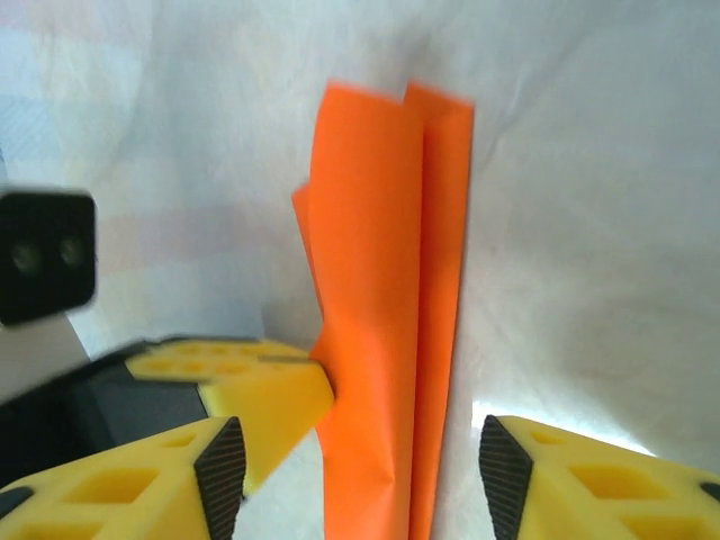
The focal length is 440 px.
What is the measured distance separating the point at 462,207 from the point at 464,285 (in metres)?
0.020

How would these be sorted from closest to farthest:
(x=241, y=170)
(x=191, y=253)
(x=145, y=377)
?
(x=145, y=377) → (x=241, y=170) → (x=191, y=253)

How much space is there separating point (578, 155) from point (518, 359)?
1.95 inches

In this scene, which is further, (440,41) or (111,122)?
(111,122)

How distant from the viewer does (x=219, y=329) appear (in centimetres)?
21.9

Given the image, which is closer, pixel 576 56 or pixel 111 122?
pixel 576 56

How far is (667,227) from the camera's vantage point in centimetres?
8.2

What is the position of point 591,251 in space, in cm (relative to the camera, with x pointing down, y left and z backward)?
(-0.4, -5.0, -9.2)

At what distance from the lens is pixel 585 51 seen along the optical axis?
0.086 metres

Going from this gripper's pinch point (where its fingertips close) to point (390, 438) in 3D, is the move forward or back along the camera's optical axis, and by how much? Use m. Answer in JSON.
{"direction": "forward", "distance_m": 0.033}

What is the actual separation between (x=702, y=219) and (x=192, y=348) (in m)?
0.151

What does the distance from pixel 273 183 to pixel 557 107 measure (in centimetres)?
10.3

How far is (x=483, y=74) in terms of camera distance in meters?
0.101

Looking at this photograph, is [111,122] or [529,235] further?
[111,122]

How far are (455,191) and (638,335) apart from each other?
5.1 centimetres

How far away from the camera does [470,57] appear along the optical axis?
103 mm

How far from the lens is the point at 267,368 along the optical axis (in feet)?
0.453

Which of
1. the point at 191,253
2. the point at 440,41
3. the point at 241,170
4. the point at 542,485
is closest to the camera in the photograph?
the point at 542,485

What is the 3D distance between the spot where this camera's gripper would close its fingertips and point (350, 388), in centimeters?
4.2

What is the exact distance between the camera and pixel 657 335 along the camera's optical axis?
0.087m

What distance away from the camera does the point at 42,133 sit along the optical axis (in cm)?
39.1

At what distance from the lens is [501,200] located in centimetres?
10.4

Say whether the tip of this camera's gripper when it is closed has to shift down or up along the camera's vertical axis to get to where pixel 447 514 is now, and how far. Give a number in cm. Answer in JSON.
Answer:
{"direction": "down", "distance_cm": 4.0}

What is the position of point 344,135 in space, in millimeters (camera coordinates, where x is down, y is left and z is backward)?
(-33, 2, -108)

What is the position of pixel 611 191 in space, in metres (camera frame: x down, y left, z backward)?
(-0.016, -0.051, -0.088)

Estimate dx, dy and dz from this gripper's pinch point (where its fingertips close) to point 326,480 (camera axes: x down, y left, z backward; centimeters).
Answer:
(4.0, 1.1, -6.4)

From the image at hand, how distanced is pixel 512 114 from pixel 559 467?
0.072 meters
